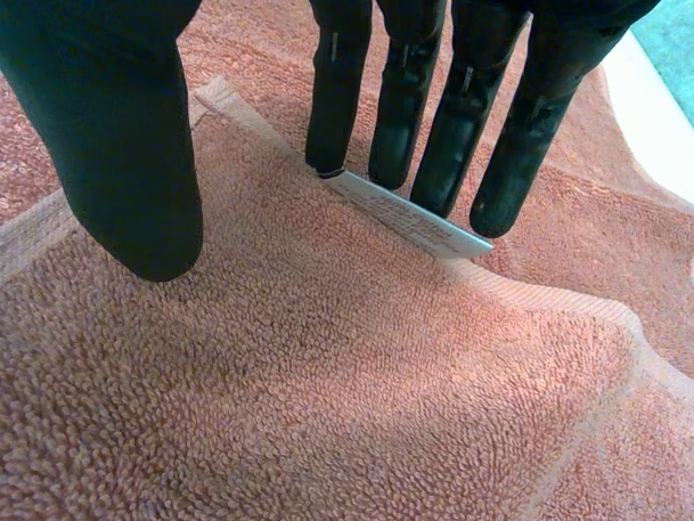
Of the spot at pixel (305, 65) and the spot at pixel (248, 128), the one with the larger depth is the spot at pixel (305, 65).
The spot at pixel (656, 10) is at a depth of 626 mm.
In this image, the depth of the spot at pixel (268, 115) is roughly 173 mm.
